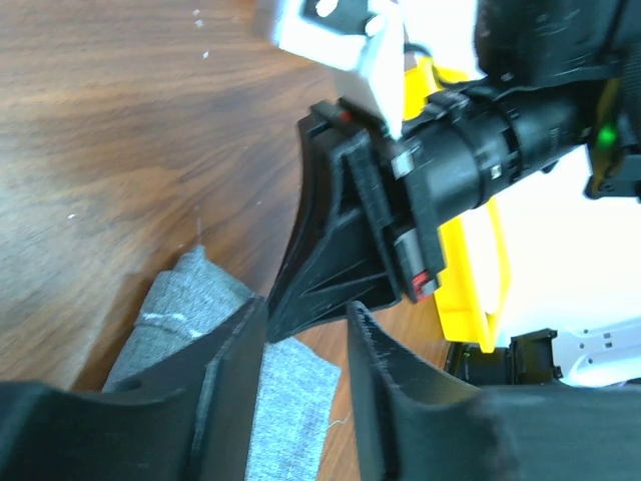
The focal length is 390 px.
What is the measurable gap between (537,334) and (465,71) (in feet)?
1.35

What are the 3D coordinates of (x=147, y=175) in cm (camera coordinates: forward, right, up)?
(19.9, -9.2, 3.5)

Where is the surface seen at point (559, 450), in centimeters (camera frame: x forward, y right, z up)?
(3.1, 1.8, -1.6)

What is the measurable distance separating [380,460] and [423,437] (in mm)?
21

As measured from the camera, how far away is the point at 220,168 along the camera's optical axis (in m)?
0.24

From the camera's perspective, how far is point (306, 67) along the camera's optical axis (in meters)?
0.34

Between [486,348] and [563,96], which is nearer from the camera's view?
[563,96]

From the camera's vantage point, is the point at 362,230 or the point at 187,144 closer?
the point at 362,230

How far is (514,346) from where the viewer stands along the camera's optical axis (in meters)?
0.52

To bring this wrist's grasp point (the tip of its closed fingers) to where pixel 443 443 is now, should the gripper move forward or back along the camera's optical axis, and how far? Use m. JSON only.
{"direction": "back", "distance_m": 0.105}

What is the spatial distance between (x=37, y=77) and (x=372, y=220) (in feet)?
0.51

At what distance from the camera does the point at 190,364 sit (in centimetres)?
8.4

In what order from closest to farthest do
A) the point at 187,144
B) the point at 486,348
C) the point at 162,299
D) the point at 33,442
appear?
the point at 33,442 < the point at 162,299 < the point at 187,144 < the point at 486,348

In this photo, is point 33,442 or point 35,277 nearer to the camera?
point 33,442

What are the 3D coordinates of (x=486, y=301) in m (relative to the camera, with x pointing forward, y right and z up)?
(0.560, 0.229, -0.082)

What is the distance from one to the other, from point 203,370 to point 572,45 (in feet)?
0.60

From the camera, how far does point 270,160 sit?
0.926 ft

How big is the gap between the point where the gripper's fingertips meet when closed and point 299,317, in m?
0.07

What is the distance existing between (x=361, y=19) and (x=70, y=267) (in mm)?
154

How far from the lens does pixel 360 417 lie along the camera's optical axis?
0.311 feet

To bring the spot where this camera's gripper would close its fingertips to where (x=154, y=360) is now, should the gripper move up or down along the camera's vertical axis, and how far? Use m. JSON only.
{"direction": "down", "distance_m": 0.026}

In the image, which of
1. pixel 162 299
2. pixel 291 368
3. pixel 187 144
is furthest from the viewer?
pixel 291 368

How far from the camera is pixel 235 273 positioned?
0.24m

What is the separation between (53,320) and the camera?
15.5cm

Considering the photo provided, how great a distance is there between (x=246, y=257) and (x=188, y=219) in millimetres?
47

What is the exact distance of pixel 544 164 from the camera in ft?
0.67

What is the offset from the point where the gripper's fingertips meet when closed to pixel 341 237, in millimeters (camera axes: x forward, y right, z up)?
(50, 15, 27)
